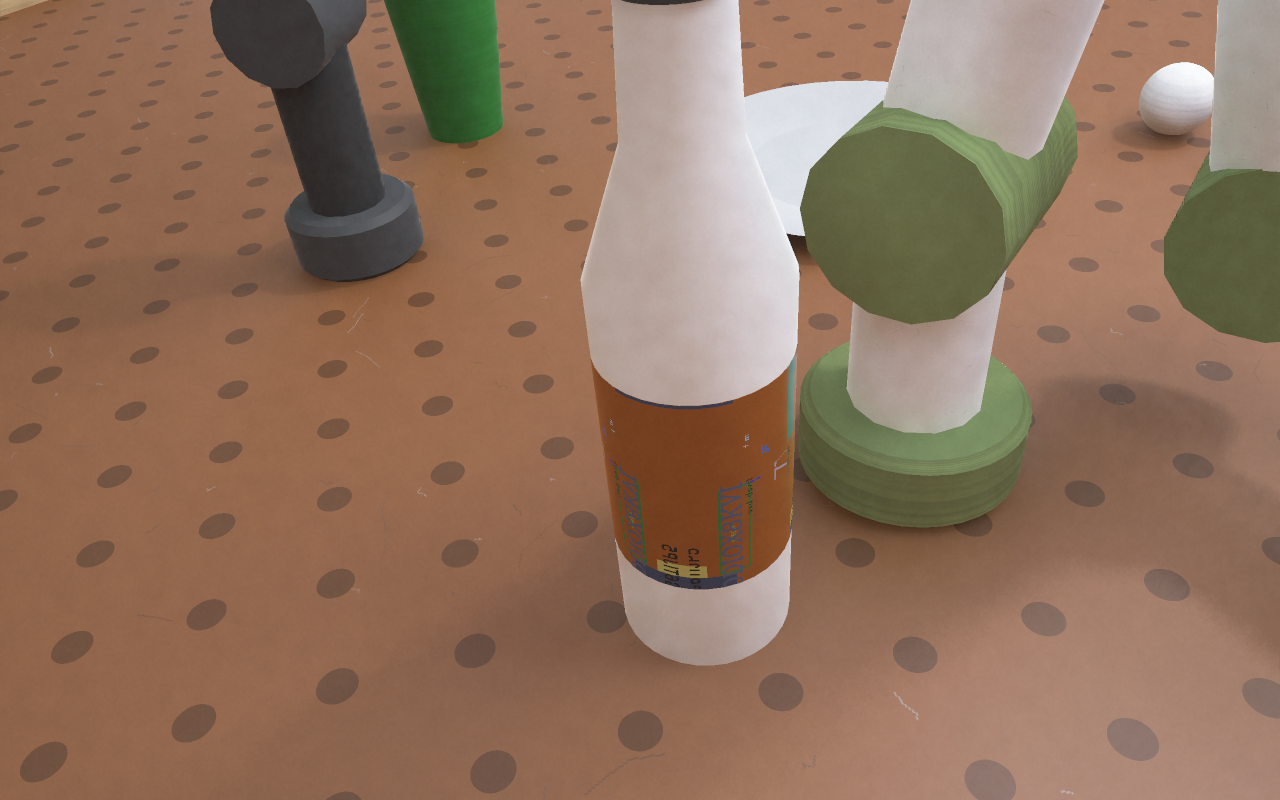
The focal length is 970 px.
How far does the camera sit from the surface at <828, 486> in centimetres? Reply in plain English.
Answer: I'd say 37.8 centimeters.
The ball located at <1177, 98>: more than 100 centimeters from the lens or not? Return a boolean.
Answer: False
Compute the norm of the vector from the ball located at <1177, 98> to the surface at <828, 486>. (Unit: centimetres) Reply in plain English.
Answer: Around 38.5 centimeters, point to point.
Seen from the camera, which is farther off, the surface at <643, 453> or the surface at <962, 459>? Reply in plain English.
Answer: The more distant is the surface at <962, 459>.
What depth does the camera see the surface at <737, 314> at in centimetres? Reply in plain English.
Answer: I'd estimate 24.4 centimeters.
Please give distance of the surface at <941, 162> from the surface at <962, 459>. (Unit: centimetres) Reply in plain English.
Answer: Estimated: 11.7 centimeters.
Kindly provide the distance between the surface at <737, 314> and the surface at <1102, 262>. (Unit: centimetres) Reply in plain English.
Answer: Approximately 34.1 centimeters.
